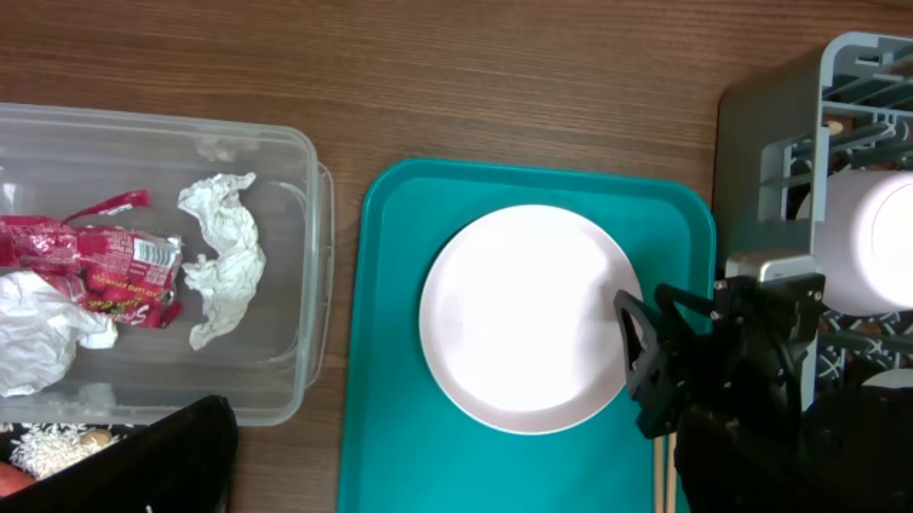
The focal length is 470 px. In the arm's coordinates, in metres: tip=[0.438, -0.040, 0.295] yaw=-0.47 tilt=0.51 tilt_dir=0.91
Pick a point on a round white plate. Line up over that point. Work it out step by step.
Round white plate: pixel (531, 271)
Where the gripper would land: (419, 315)
Gap right in the picture ≈ 0.095 m
Gap up in the picture ≈ 0.037 m
Picture right, in the arm's axes = (cos(yaw), sin(yaw)) = (cos(-0.47), sin(-0.47)) = (0.892, -0.453)
Picture up, in the arm's axes = (-sin(yaw), cos(yaw)) = (0.453, 0.892)
Move = gap right · picture right + gap up · picture up = 0.095 · (0.892, -0.453) + 0.037 · (0.453, 0.892) = (0.102, -0.010) m
New position = tip + move = (0.438, -0.040) + (0.102, -0.010) = (0.540, -0.050) m
Distance to move = √(0.102² + (-0.010)²) = 0.102 m
Lined up before moving (within 0.02 m)? 0.102 ≥ 0.02, so no
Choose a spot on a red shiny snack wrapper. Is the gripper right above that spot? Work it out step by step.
Red shiny snack wrapper: pixel (121, 262)
Where the gripper would land: (419, 315)
Gap right in the picture ≈ -0.227 m
Gap up in the picture ≈ 0.038 m
Picture right, in the arm's axes = (cos(yaw), sin(yaw)) = (cos(-0.47), sin(-0.47)) = (0.892, -0.453)
Picture up, in the arm's axes = (-sin(yaw), cos(yaw)) = (0.453, 0.892)
Move = gap right · picture right + gap up · picture up = -0.227 · (0.892, -0.453) + 0.038 · (0.453, 0.892) = (-0.185, 0.137) m
New position = tip + move = (0.438, -0.040) + (-0.185, 0.137) = (0.253, 0.097) m
Distance to move = √((-0.185)² + 0.137²) = 0.230 m
Lined up (within 0.02 m)? 0.230 ≥ 0.02, so no
